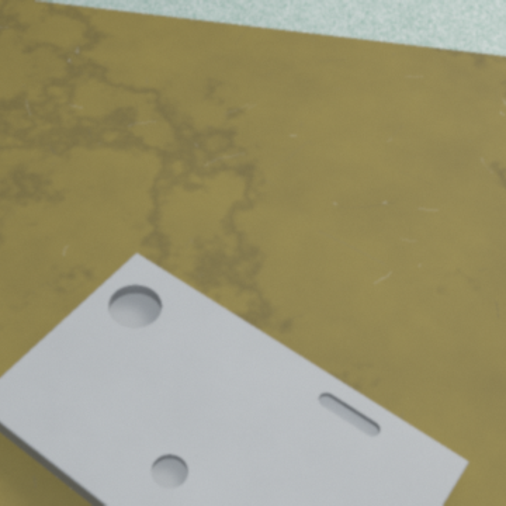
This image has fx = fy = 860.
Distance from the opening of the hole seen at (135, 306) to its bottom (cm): 0.7
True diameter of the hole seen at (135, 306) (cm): 2.7
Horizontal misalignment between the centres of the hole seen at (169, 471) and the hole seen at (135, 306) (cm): 9.0
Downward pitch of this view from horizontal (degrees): 49
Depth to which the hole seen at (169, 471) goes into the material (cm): 0.4
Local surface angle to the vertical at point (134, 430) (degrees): 90
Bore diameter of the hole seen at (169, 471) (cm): 1.6
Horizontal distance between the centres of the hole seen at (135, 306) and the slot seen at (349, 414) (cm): 11.5
